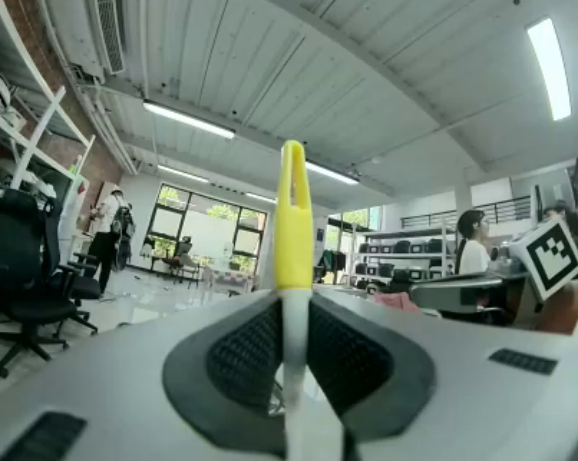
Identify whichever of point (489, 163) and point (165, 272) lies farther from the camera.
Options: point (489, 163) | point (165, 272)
point (165, 272)
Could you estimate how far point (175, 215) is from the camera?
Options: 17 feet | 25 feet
17 feet
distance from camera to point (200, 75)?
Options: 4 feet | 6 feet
6 feet
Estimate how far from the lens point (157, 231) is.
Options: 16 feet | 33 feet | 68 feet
16 feet
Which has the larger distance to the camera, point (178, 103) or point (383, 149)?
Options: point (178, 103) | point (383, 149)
point (383, 149)
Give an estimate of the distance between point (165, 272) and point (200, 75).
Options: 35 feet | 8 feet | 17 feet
17 feet
